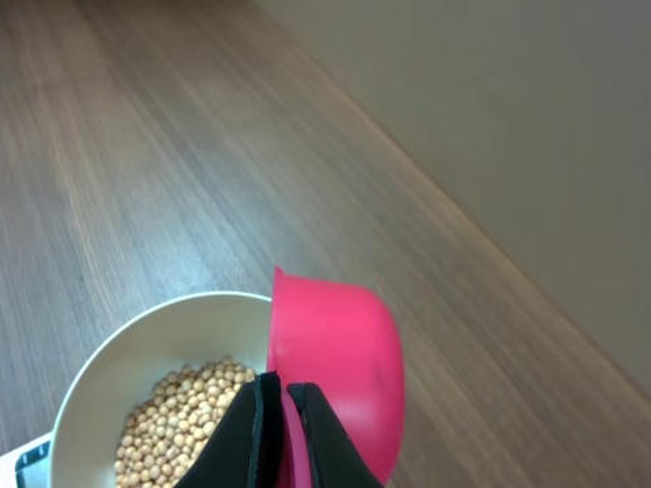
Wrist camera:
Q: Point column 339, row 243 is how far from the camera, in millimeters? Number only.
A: 443
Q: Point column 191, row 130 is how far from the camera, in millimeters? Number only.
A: 513
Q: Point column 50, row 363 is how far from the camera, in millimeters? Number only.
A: 323
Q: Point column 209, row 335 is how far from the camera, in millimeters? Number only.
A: 286
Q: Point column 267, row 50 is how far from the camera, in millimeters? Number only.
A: 647
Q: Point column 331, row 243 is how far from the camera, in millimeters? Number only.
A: 441
